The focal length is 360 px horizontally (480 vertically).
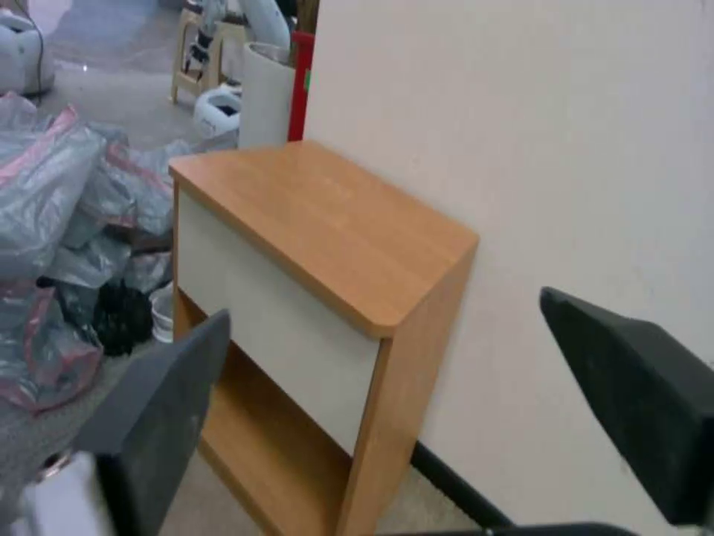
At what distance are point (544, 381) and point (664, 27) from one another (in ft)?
1.317

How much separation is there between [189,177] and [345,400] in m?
0.310

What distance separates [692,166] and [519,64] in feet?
0.767

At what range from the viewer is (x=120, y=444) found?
6.6 centimetres

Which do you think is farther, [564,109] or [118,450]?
[564,109]

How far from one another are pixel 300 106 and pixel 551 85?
627mm

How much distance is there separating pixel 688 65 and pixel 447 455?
1.980ft

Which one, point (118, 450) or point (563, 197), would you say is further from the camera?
point (563, 197)

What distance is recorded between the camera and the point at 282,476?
26.43 inches

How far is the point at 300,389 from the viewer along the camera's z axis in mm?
486

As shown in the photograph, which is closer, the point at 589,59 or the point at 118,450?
the point at 118,450

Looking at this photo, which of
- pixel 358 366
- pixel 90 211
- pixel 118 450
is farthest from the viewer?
pixel 90 211

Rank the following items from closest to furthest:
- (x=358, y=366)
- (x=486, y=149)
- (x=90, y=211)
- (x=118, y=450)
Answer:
(x=118, y=450)
(x=358, y=366)
(x=486, y=149)
(x=90, y=211)

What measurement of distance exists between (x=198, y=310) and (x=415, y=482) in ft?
1.694

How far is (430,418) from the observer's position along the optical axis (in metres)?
0.750

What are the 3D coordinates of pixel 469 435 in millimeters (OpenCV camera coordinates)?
(219, 239, 708)

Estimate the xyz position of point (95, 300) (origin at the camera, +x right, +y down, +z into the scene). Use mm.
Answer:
(-575, 46, 789)

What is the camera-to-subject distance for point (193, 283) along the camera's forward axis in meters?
0.558

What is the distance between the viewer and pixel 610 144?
48.7cm

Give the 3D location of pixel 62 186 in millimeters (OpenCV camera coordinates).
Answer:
(-575, -126, 699)

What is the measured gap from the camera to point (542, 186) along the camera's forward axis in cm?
54.2

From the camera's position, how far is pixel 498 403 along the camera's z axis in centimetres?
65.8

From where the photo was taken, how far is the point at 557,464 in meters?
0.624
